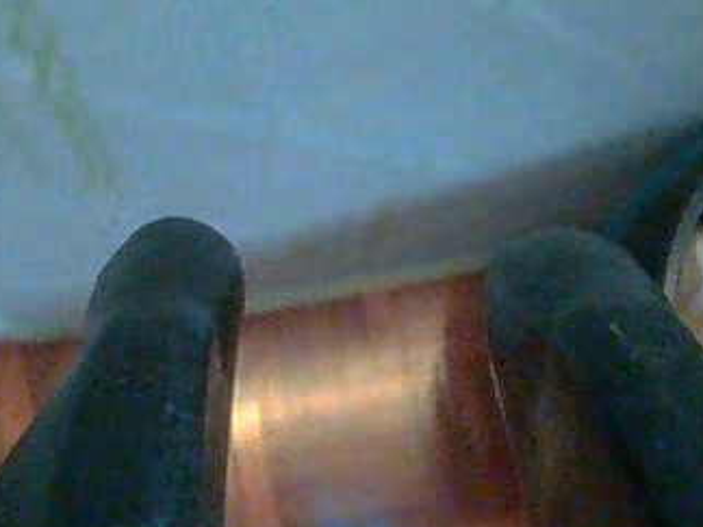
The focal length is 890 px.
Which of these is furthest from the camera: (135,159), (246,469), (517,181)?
(246,469)

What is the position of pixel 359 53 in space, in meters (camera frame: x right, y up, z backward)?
(0.002, 0.077, -0.319)

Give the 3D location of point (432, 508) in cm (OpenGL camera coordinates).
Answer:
(6.1, -18.9, -68.5)

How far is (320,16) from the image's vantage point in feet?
0.93

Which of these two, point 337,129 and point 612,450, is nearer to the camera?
point 612,450

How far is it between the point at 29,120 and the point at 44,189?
0.07 meters

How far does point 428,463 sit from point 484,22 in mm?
446

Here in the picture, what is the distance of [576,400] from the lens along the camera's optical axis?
0.247 feet

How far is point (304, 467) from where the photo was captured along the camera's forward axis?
68.3 cm

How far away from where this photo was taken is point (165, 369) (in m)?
0.07

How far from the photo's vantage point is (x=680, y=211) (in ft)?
1.49

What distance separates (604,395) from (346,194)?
0.42 m

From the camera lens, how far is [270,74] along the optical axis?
0.32 meters

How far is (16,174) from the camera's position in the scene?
0.35 m

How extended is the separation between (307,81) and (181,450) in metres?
0.28

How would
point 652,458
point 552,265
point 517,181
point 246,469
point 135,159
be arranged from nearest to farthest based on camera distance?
point 652,458 → point 552,265 → point 135,159 → point 517,181 → point 246,469

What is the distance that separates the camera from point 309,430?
69.0 cm

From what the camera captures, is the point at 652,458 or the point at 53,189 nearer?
the point at 652,458

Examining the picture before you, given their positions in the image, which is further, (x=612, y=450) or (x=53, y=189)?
(x=53, y=189)

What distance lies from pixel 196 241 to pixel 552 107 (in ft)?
1.18

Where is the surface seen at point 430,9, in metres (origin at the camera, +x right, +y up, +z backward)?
(0.027, 0.087, -0.299)

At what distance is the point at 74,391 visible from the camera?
6.8cm
